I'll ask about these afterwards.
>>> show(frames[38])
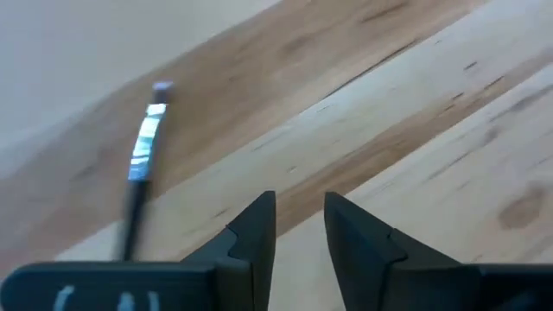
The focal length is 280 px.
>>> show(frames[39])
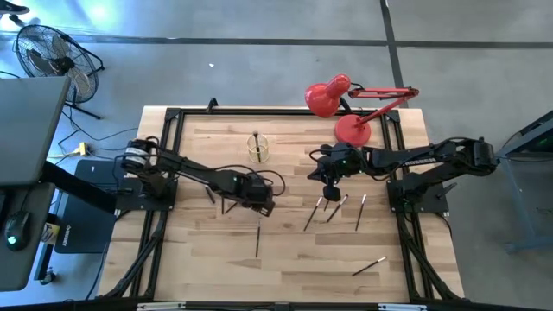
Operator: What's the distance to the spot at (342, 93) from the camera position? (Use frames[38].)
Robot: roughly 12.5 centimetres
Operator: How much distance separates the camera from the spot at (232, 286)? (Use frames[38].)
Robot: roughly 4.0 centimetres
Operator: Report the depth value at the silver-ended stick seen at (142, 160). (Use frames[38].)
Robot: roughly 11.4 centimetres
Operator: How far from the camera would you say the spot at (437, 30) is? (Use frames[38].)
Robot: roughly 12.8 centimetres
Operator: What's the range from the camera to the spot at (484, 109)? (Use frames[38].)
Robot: roughly 14.0 centimetres
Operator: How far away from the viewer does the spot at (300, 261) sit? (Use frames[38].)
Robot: roughly 13.4 centimetres
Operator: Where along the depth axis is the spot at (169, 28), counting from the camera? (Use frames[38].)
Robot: roughly 10.8 centimetres
